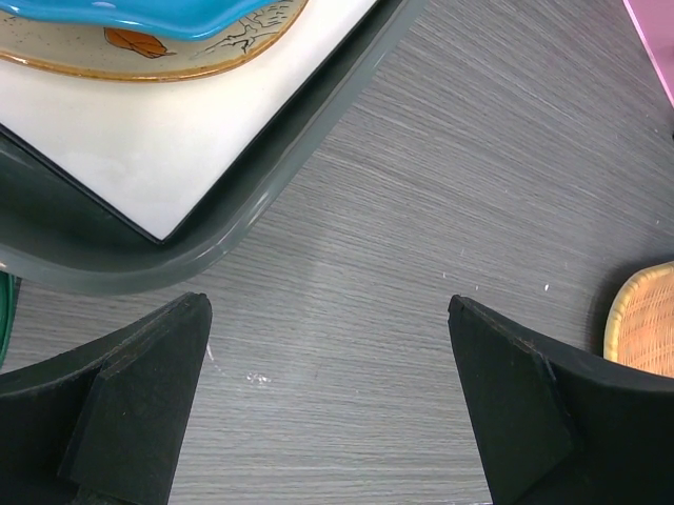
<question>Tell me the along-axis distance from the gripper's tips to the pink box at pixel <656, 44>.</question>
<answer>29.9 cm.</answer>
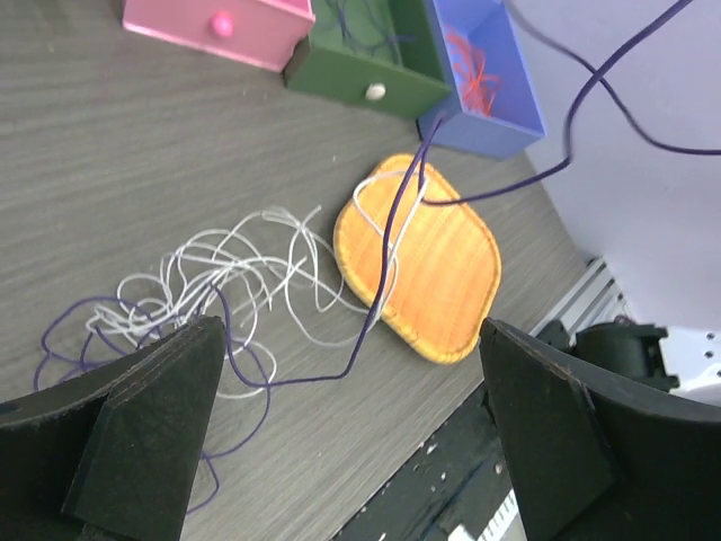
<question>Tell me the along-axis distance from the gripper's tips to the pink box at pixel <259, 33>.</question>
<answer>34.5 cm.</answer>
